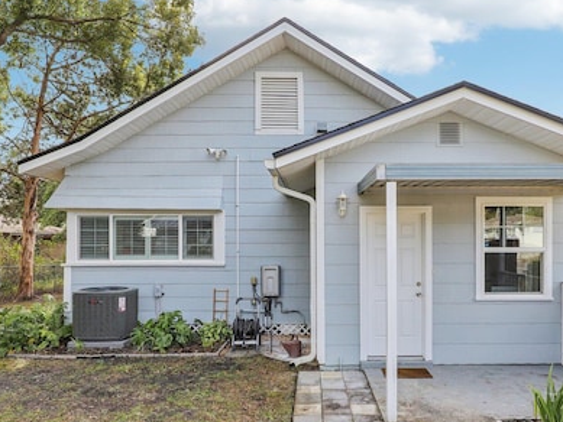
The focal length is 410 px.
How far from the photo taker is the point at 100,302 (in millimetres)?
6907

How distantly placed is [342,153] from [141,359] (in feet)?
14.2

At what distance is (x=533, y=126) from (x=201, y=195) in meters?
5.23

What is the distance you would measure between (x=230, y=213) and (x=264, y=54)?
9.48ft

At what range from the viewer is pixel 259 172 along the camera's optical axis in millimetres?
7630

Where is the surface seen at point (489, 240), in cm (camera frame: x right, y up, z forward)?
(289, -41, 546)

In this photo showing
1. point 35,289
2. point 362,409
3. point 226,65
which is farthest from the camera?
point 35,289

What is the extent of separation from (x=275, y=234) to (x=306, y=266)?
2.63 ft

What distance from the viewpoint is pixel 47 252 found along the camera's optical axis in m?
18.7

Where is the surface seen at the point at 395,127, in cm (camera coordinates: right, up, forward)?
(145, 103, 516)

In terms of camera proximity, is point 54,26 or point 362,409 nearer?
point 362,409

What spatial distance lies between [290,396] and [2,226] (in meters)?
19.5

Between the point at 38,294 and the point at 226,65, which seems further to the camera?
the point at 38,294

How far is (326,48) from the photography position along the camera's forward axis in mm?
7237

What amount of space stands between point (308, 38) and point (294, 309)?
473cm

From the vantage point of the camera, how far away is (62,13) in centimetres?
1104

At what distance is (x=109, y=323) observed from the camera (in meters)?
6.88

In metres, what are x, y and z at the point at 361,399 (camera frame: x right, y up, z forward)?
(0.88, -2.07, 4.32)

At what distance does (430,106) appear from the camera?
4.90m

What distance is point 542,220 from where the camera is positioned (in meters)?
5.39

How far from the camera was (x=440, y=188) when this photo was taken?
5417 mm

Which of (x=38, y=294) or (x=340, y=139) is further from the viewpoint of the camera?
(x=38, y=294)

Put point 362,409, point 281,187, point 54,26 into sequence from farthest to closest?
point 54,26 > point 281,187 > point 362,409
